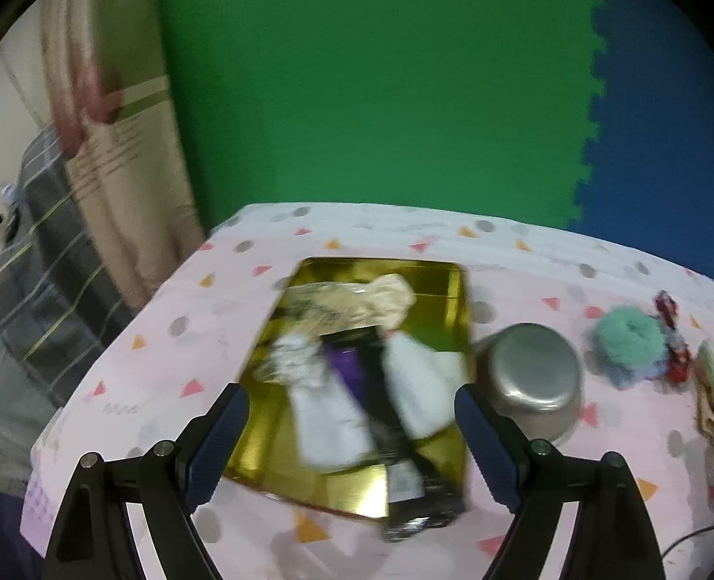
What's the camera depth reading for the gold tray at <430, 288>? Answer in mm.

313

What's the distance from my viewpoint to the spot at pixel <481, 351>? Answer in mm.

233

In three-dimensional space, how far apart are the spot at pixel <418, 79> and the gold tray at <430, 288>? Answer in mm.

312

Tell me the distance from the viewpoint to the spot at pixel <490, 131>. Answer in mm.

361

